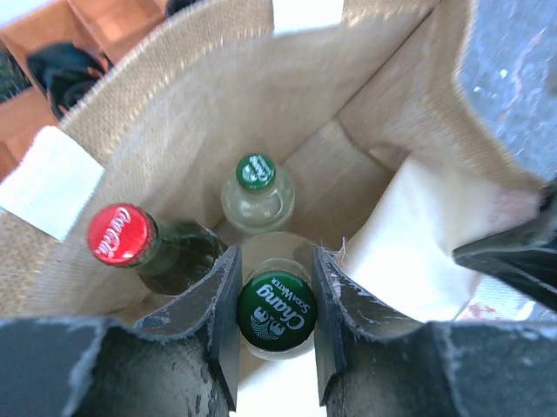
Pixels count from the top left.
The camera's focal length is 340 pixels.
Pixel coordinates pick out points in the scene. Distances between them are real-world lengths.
point 440,245 to point 285,291 straight line ... 0.190m.
point 440,245 distance from lens ... 0.259m.
point 242,276 distance to camera ... 0.105m.
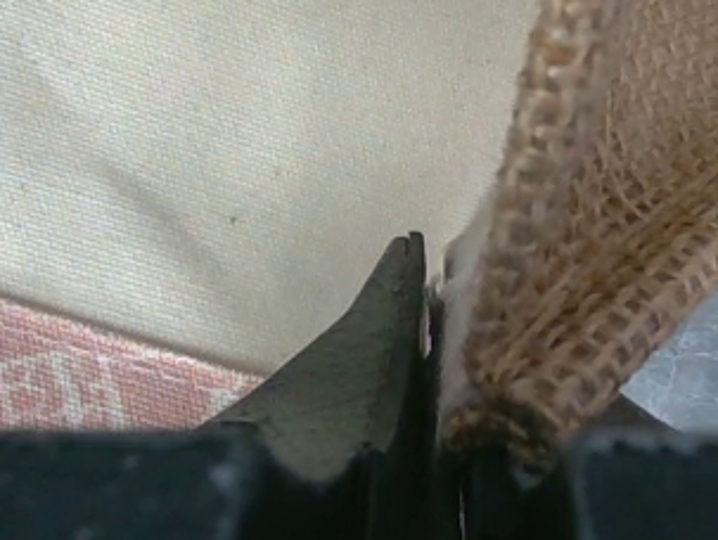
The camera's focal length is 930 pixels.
point 285,209 to point 43,86 straight line ... 0.044m.
point 349,349 distance from lens ... 0.101m.
point 285,209 distance to camera ... 0.160m.
